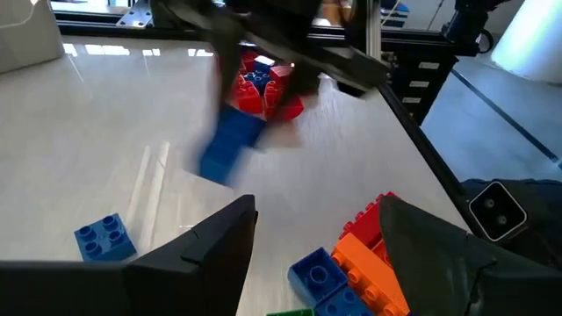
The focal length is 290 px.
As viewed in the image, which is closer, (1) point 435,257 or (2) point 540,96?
(1) point 435,257

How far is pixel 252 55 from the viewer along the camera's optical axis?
0.444 metres

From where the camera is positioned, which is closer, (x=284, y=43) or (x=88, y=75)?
(x=284, y=43)

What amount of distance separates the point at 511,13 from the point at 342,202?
3.105 m

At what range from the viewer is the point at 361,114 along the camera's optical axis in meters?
0.405

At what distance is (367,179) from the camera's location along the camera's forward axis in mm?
313

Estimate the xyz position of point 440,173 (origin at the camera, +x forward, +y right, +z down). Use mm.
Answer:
(328, 182, 14)

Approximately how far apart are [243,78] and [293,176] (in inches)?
7.09

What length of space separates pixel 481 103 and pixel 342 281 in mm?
2338

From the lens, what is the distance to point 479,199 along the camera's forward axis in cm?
26.8

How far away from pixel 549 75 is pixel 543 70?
7.1 cm

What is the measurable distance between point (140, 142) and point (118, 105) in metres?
0.085

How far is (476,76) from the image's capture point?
233.1 centimetres

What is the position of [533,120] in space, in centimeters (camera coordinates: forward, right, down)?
(192.0, 170.6, -27.9)

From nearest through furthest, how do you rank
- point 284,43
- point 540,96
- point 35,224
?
point 284,43 < point 35,224 < point 540,96

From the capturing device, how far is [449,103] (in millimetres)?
1975

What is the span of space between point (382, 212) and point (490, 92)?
263.6 centimetres

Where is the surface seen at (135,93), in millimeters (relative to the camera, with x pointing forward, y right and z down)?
(388, -203, -94)

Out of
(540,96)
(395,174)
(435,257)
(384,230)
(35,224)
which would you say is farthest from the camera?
(540,96)

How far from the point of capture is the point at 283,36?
0.205 meters

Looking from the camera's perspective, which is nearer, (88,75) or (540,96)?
(88,75)

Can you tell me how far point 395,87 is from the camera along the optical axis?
2.078ft

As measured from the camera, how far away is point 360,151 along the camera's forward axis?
34.6cm
